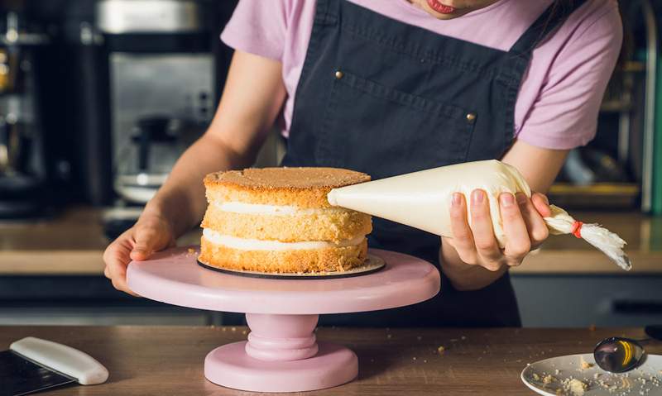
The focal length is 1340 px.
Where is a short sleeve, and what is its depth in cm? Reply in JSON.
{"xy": [575, 86], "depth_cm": 163.0}
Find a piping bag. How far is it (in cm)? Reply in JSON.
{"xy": [463, 179], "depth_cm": 132.7}
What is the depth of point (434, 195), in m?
1.335
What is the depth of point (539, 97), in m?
1.668
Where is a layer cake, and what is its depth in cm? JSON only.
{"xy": [282, 221], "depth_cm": 138.9}
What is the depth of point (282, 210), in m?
1.387
